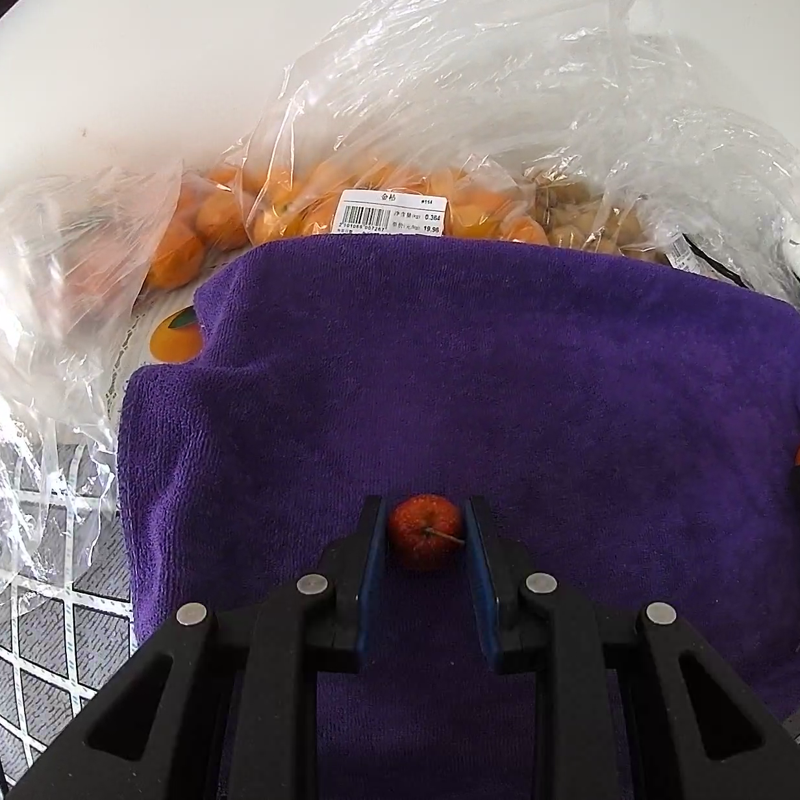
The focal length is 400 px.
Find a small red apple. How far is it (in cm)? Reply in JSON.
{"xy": [425, 525], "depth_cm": 11.0}
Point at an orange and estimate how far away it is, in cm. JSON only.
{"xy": [176, 265], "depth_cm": 17.8}
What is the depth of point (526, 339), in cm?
17.1
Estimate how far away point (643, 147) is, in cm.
19.6
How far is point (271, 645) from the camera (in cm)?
5.7
